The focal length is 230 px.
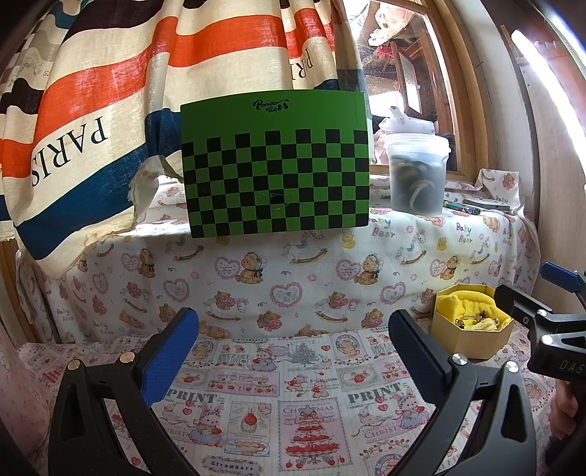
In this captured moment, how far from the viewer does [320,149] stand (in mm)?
184

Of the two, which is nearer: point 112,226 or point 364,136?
point 364,136

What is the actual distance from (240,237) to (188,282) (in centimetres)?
8.4

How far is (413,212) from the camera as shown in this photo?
25.4cm

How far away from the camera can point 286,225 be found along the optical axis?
205 mm

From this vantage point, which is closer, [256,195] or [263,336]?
[256,195]

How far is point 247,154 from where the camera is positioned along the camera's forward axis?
7.14 inches

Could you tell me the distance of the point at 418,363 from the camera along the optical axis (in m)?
0.07

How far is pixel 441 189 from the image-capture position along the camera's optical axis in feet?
0.80

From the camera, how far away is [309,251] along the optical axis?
236 mm

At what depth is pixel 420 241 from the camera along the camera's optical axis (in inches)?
9.49

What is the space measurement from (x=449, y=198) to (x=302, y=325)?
1.097 ft

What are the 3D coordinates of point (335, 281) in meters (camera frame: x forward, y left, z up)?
(0.249, -0.050, -0.042)

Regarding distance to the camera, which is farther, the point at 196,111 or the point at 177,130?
the point at 177,130

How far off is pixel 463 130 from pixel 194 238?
56.1 cm

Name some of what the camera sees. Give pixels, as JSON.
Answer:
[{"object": "striped curtain", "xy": [110, 110]}]

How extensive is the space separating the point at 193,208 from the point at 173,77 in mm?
216

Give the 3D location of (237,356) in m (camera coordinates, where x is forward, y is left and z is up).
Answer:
(0.227, 0.061, -0.127)
